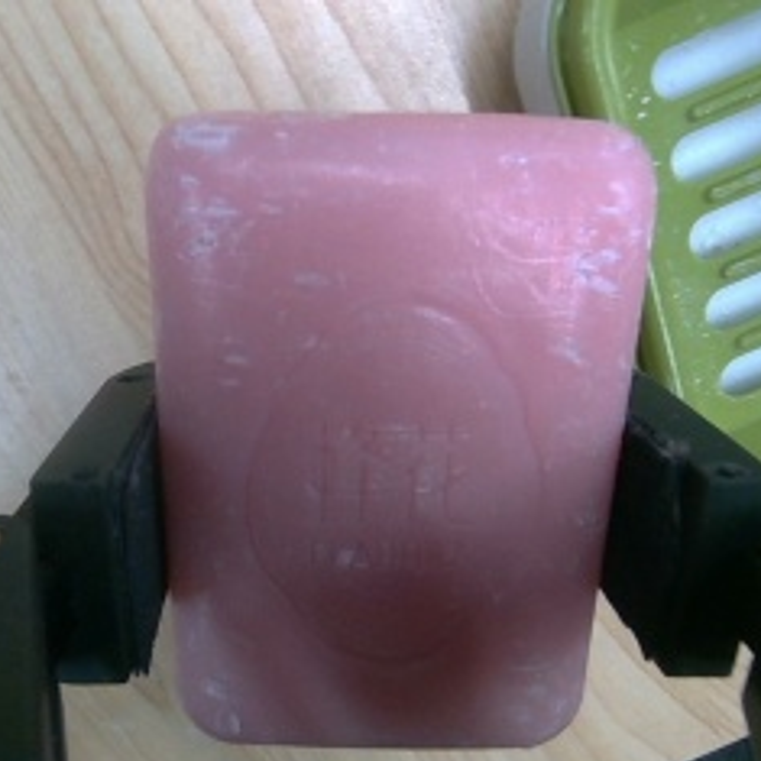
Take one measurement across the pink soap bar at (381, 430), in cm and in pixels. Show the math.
Physical span ≈ 5.1 cm
Endpoints: (160, 430), (623, 430)
Span in pixels = 623 − 160 = 463 px
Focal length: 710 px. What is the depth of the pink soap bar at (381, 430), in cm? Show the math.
Depth = focal length × physical span ÷ span in pixels = 710 × 5.1 ÷ 463 = 7.8 cm
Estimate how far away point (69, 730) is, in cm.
18.8
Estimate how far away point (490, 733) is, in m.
0.087
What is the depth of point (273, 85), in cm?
14.4
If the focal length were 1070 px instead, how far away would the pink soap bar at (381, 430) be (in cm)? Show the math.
Depth = focal length × physical span ÷ span in pixels = 1070 × 5.1 ÷ 463 = 11.8 cm
